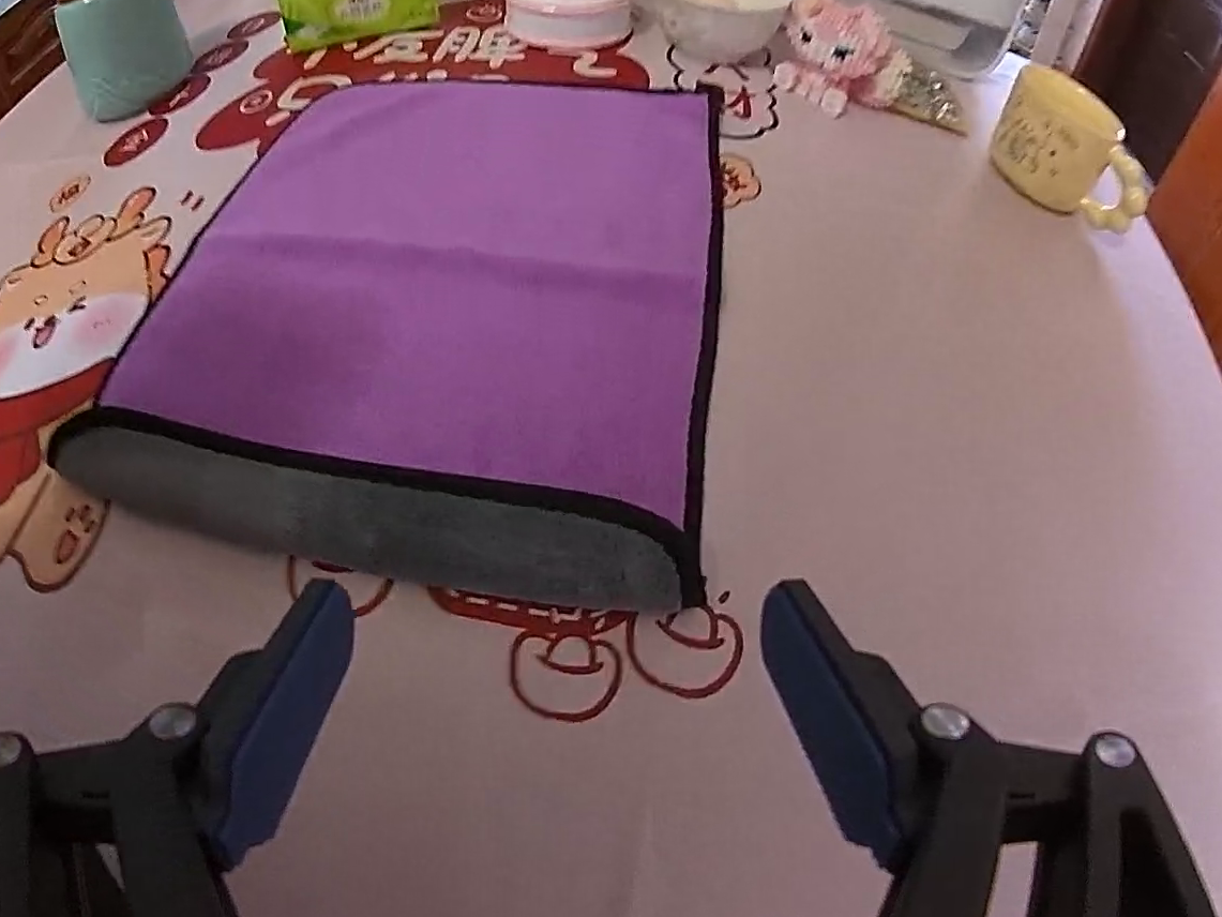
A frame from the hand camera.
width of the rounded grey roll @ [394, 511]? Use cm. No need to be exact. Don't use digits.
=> three centimetres
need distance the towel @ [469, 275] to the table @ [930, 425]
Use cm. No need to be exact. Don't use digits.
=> twenty-four centimetres
